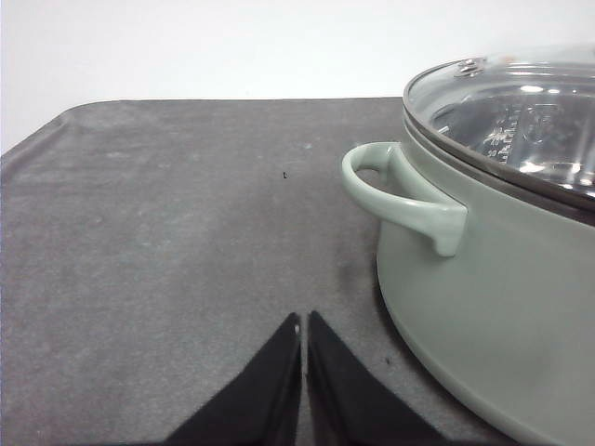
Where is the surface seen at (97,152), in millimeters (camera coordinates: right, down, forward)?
(-268, -88, 535)

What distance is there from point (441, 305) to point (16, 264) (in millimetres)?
333

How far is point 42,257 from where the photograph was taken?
1.154ft

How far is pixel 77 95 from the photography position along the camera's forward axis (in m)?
0.712

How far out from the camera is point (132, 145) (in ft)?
1.824

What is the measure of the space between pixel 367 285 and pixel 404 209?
15.5 cm

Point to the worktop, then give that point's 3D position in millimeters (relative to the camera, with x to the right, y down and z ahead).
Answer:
(187, 233), at (-110, 10, 381)

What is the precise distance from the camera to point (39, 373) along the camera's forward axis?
25.6 centimetres

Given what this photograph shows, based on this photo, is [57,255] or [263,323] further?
[57,255]

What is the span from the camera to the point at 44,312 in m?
0.299

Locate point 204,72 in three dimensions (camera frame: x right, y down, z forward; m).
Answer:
(-0.173, -0.245, 0.695)

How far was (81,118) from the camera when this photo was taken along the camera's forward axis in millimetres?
651

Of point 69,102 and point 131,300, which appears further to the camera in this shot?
point 69,102

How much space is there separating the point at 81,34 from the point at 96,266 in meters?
0.492

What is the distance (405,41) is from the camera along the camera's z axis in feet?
2.212

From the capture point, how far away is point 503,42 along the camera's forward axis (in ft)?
2.224

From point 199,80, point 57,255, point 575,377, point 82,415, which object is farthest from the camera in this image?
point 199,80

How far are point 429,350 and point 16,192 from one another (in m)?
0.447
